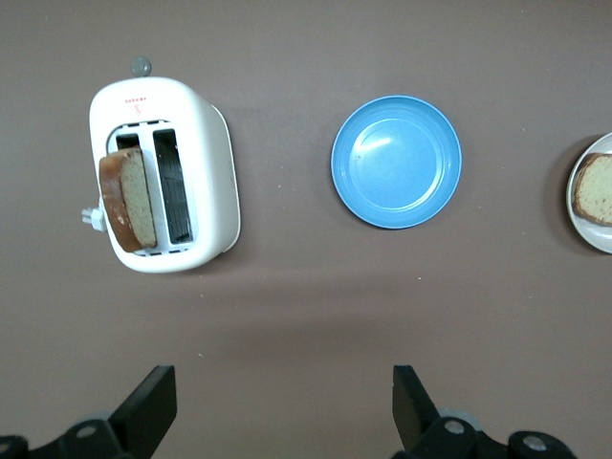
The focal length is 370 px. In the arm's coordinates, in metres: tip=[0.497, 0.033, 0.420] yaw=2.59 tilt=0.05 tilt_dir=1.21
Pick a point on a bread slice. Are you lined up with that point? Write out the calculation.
Bread slice: at (124, 188)
Where the gripper would land: (300, 234)
Gap right in the picture ≈ -0.165 m
Gap up in the picture ≈ 0.081 m
Picture right, in the arm's axes = (cos(yaw), sin(yaw)) = (cos(2.59), sin(2.59)) = (-0.852, 0.524)
Picture up, in the arm's axes = (-sin(yaw), cos(yaw)) = (-0.524, -0.852)
Move = gap right × picture right + gap up × picture up = -0.165 × (-0.852, 0.524) + 0.081 × (-0.524, -0.852) = (0.098, -0.155) m
Goal = tip + move = (0.497, 0.033) + (0.098, -0.155) = (0.595, -0.122) m
Distance to move = √(0.098² + (-0.155)²) = 0.183 m
Lined up (within 0.02 m)? 0.183 ≥ 0.02, so no
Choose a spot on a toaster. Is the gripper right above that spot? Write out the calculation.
Toaster: at (151, 114)
Where the gripper would land: (300, 234)
Gap right in the picture ≈ -0.159 m
Gap up in the picture ≈ 0.161 m
Picture right, in the arm's axes = (cos(yaw), sin(yaw)) = (cos(2.59), sin(2.59)) = (-0.852, 0.524)
Picture up, in the arm's axes = (-sin(yaw), cos(yaw)) = (-0.524, -0.852)
Move = gap right × picture right + gap up × picture up = -0.159 × (-0.852, 0.524) + 0.161 × (-0.524, -0.852) = (0.051, -0.220) m
Goal = tip + move = (0.497, 0.033) + (0.051, -0.220) = (0.548, -0.187) m
Distance to move = √(0.051² + (-0.220)²) = 0.226 m
Lined up (within 0.02 m)? 0.226 ≥ 0.02, so no
